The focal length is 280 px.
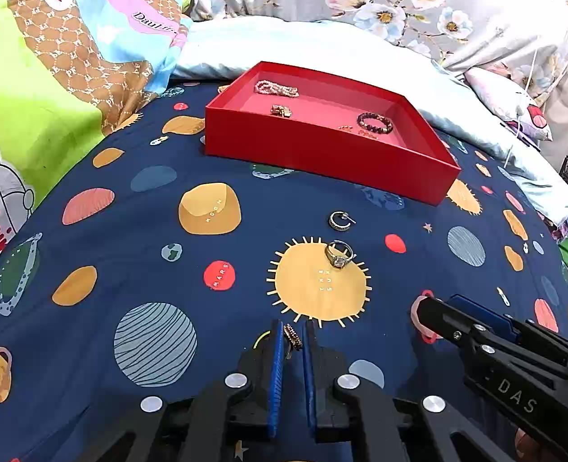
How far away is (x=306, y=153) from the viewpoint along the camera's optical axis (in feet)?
0.775

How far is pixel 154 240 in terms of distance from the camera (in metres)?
0.172

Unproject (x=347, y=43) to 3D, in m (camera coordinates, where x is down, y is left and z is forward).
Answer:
(-0.703, -0.226, 0.842)

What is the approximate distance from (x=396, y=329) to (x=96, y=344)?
0.179 meters

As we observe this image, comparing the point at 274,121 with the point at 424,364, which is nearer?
the point at 424,364

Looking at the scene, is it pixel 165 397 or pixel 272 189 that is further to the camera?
pixel 272 189

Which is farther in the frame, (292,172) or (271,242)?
(292,172)

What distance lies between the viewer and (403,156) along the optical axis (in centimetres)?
22.2

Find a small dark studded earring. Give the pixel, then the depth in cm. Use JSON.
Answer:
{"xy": [293, 337], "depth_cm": 14.2}

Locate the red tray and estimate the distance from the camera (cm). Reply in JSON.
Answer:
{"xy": [319, 152], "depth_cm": 23.4}

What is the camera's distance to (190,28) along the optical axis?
642mm

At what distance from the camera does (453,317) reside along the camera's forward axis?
0.131 meters

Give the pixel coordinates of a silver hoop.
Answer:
(340, 222)

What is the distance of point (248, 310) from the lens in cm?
15.2

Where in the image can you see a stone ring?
(339, 254)

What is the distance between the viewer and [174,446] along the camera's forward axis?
0.177 feet

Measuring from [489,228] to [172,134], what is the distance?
37.0cm

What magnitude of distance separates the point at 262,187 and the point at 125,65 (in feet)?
1.047

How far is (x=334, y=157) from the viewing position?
23.5 centimetres

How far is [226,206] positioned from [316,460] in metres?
0.175

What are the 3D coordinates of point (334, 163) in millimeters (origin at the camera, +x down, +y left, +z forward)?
(-60, -44, 239)
